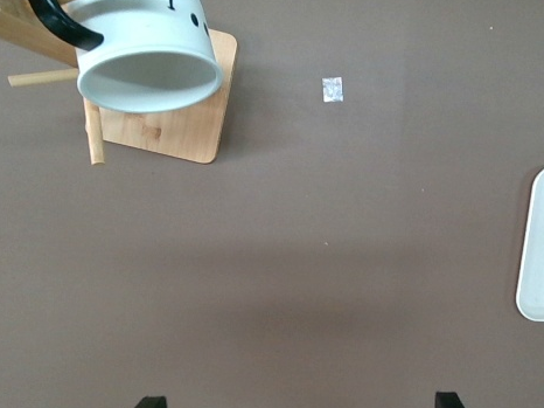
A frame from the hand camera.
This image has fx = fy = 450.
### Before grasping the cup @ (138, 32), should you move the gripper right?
no

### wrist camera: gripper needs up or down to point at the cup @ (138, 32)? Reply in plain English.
In my own camera frame, to point at the cup @ (138, 32) I have to go up.

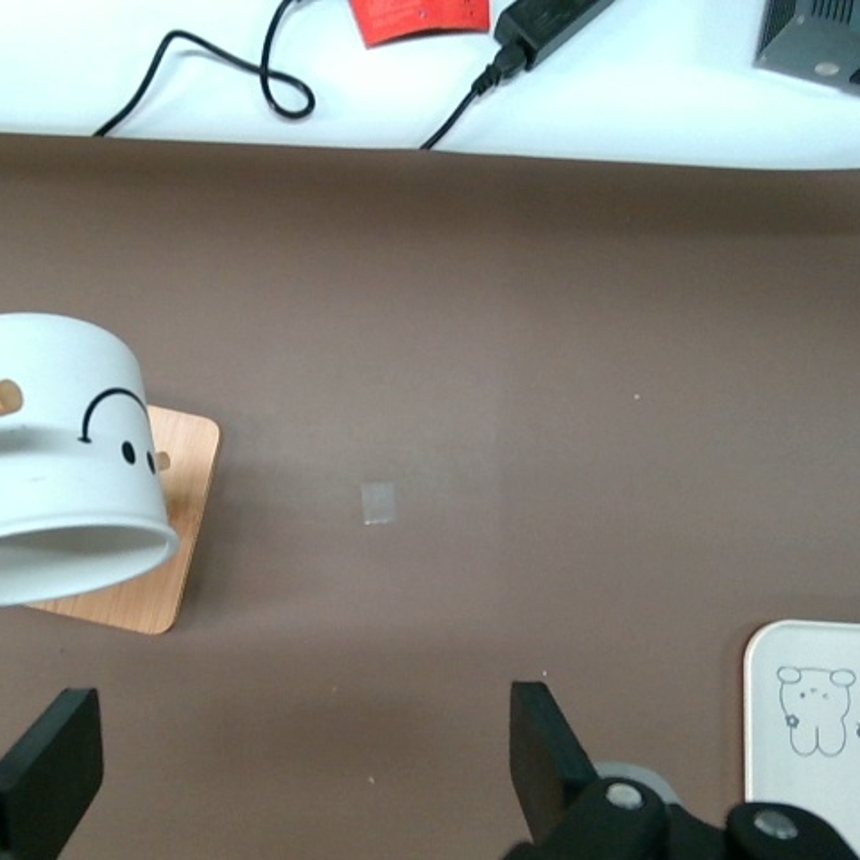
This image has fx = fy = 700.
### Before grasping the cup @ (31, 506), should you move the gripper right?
no

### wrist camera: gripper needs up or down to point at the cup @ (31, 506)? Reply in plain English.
In my own camera frame, to point at the cup @ (31, 506) I have to go up.

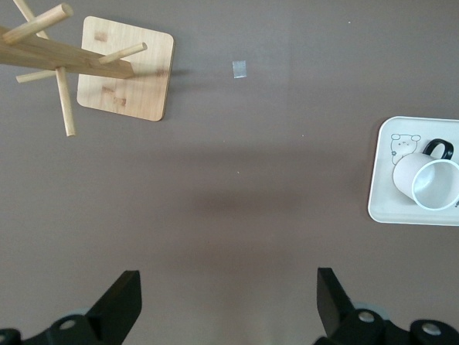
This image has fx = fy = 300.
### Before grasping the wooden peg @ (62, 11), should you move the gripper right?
no

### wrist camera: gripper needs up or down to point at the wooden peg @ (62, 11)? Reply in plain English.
In my own camera frame, to point at the wooden peg @ (62, 11) I have to go up.

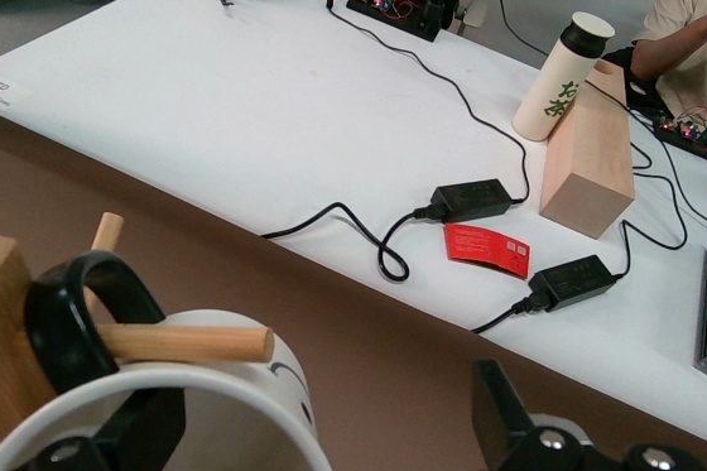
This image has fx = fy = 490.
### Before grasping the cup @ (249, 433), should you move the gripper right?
no

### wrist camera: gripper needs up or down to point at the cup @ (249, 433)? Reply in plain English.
In my own camera frame, to point at the cup @ (249, 433) I have to go down.

